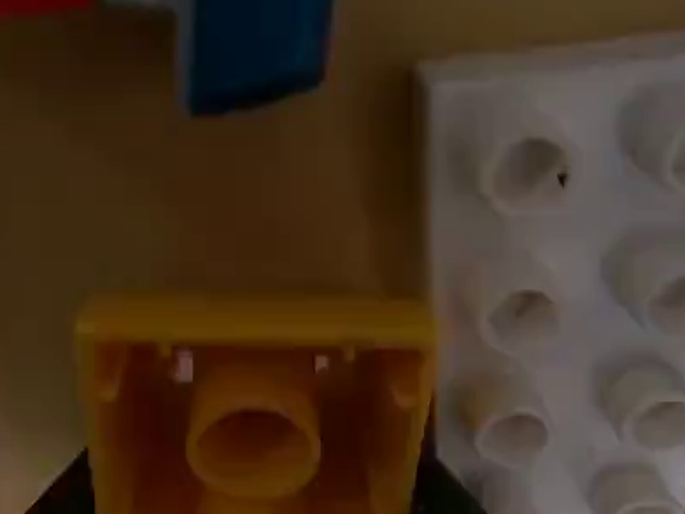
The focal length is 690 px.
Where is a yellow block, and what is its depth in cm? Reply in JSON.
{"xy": [253, 372], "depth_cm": 6.6}
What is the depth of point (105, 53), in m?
0.071
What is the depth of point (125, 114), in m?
0.074
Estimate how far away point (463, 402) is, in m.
0.077
